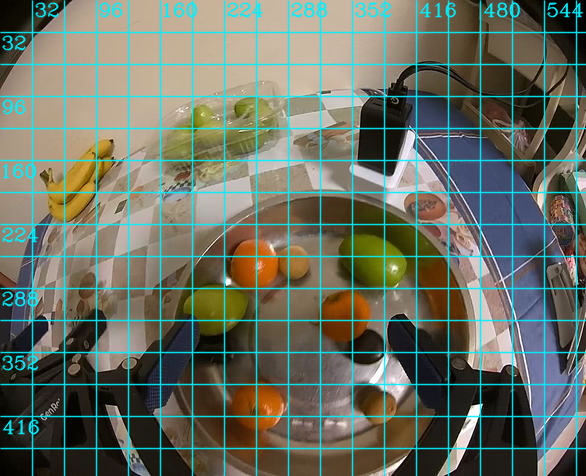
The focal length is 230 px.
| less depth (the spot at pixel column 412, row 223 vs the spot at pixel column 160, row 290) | The spot at pixel column 412, row 223 |
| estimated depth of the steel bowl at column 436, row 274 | 15.1 centimetres |
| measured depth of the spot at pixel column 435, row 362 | 6.2 centimetres |
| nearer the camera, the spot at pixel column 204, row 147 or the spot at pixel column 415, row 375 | The spot at pixel column 415, row 375 |
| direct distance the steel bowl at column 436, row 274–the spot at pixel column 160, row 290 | 25.4 centimetres |
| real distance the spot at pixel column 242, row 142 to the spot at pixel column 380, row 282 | 21.7 centimetres |
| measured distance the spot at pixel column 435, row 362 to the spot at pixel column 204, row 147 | 29.3 centimetres |
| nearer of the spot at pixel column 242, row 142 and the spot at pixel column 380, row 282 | The spot at pixel column 380, row 282 |
